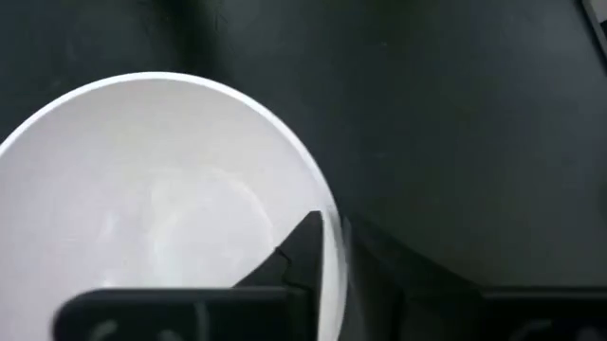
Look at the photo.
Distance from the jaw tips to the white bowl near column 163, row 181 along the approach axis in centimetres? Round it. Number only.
5
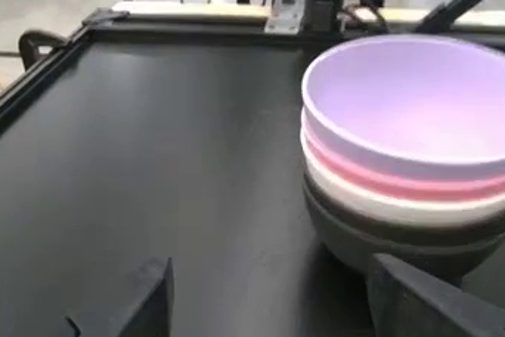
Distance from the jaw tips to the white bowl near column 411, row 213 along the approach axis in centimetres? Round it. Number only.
16
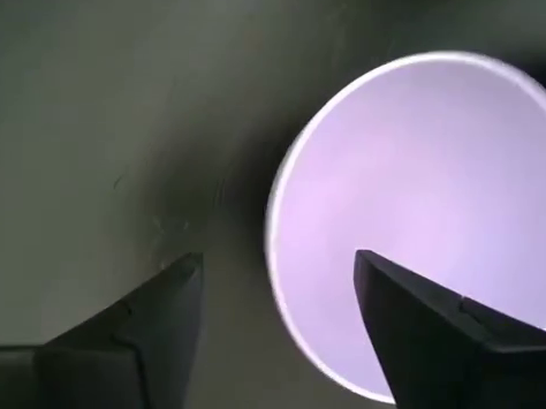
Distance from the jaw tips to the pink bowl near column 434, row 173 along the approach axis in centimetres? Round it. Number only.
11
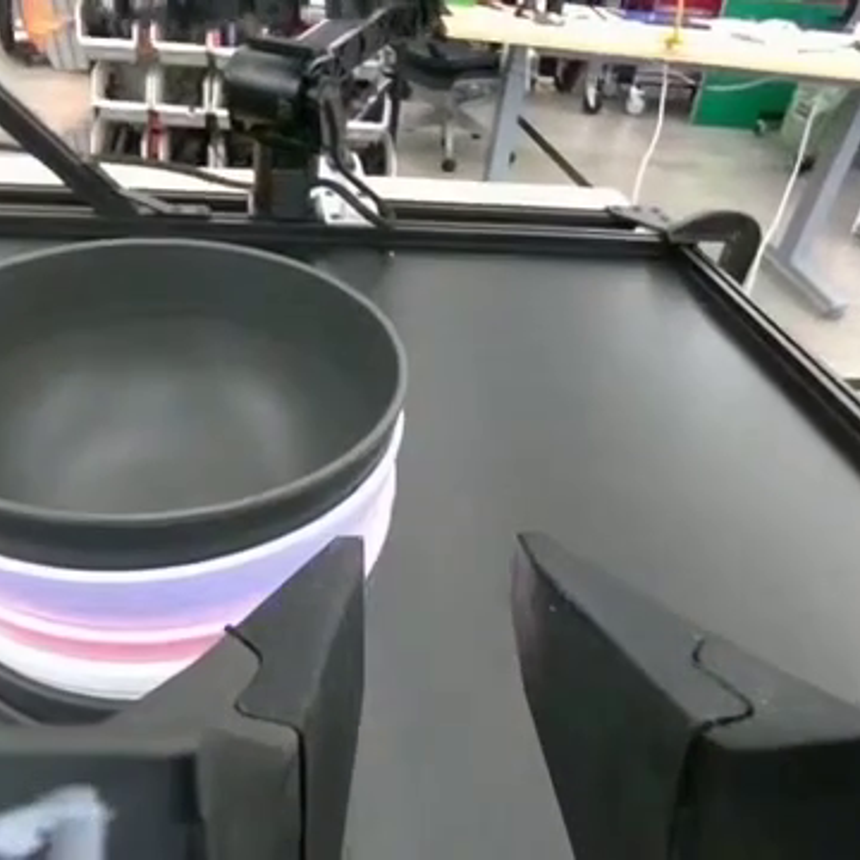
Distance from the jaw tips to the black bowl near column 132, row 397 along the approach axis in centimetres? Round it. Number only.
18
